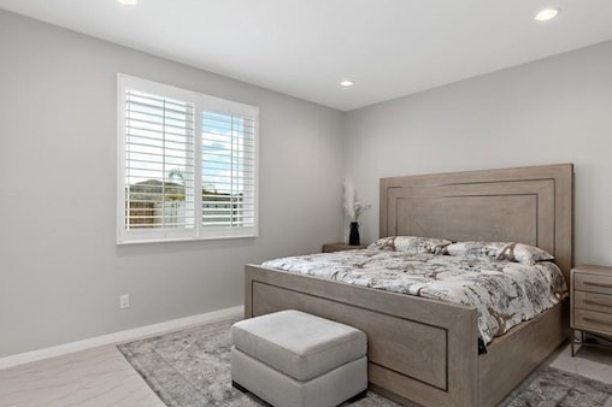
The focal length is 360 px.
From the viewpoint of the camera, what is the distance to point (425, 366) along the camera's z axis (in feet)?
6.62

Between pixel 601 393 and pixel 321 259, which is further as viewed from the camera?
pixel 321 259

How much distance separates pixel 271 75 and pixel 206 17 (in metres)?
1.26

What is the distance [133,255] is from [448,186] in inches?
133

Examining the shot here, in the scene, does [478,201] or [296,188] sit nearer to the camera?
[478,201]

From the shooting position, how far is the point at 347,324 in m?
2.42

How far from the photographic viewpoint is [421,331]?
2.04 metres

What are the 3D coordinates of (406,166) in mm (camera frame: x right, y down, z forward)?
(1276, -464, 4691)

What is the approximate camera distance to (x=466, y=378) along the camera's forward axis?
186cm

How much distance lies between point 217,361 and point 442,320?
170 centimetres

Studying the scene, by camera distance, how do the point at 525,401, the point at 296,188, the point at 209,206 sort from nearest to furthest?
the point at 525,401 < the point at 209,206 < the point at 296,188

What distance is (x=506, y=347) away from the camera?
215 cm

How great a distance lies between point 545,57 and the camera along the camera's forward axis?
3.58 m

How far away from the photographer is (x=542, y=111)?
3623 mm

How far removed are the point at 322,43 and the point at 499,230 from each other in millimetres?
2542

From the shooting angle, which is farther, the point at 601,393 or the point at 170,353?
the point at 170,353

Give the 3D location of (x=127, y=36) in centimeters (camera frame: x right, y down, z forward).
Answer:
(-153, -142, 312)

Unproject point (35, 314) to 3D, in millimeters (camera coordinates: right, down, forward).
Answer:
(-2101, 866, 2760)

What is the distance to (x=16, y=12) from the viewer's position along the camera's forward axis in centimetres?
274

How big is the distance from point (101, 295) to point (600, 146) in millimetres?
4559

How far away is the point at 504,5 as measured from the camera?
2.68m

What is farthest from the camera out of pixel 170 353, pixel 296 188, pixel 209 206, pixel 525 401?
pixel 296 188

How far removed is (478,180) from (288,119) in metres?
2.35
